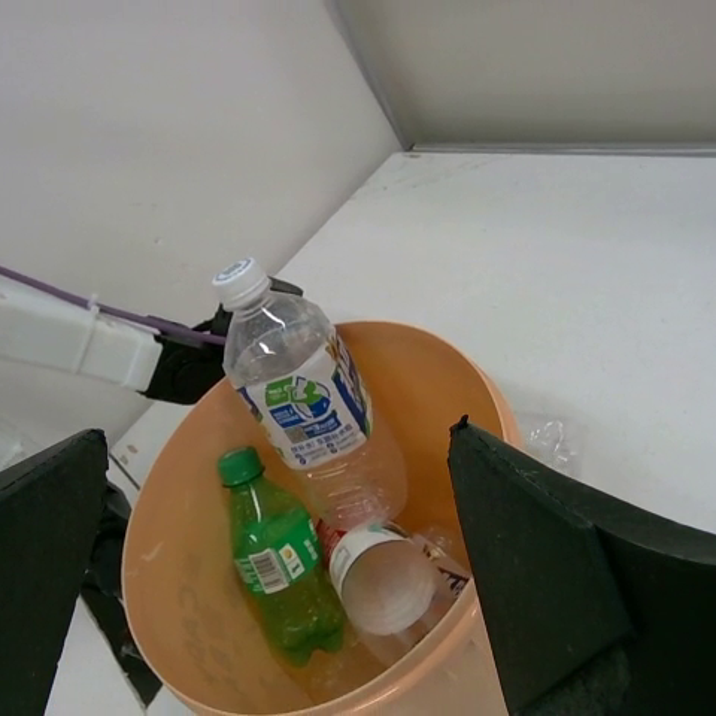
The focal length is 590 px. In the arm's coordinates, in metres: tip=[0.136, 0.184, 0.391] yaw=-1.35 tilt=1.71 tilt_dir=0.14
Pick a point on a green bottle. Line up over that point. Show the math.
Green bottle: pixel (273, 555)
Spot straight below the gripper: (462, 649)
Offset right in the picture ≈ -0.130 m
Offset up in the picture ≈ 0.115 m
Picture right, in the arm's axes = (cos(yaw), sin(yaw)) = (cos(-1.35), sin(-1.35)) = (0.219, -0.976)
Picture up, in the arm's axes = (-sin(yaw), cos(yaw)) = (0.976, 0.219)
Move = offset right × picture right + offset up × picture up = -0.130 × (0.219, -0.976) + 0.115 × (0.976, 0.219) = (0.084, 0.152) m
New position = tip + move = (0.136, 0.184) + (0.084, 0.152) = (0.220, 0.336) m
Distance to move = √(0.084² + 0.152²) = 0.174 m
Lined up before moving (within 0.02 m)? 0.174 ≥ 0.02, so no
